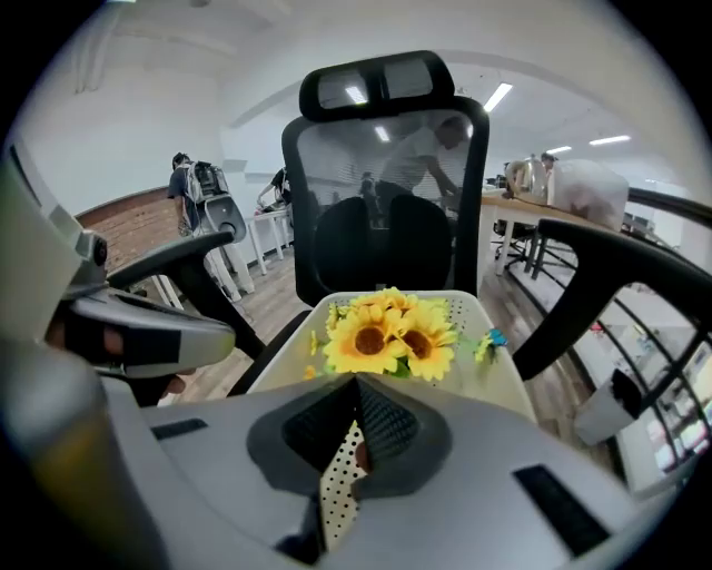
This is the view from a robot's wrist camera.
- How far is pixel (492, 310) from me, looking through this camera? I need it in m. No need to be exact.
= 1.08
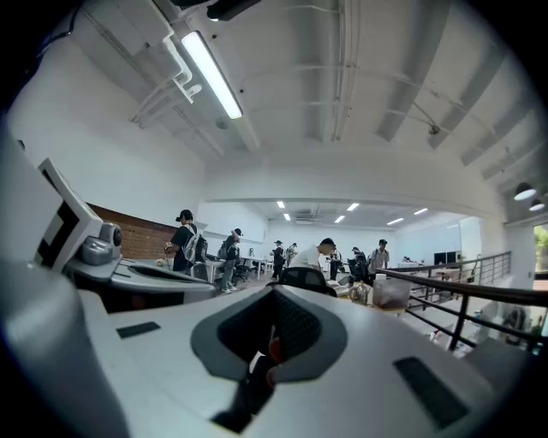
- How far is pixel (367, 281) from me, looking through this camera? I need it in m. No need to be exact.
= 1.99
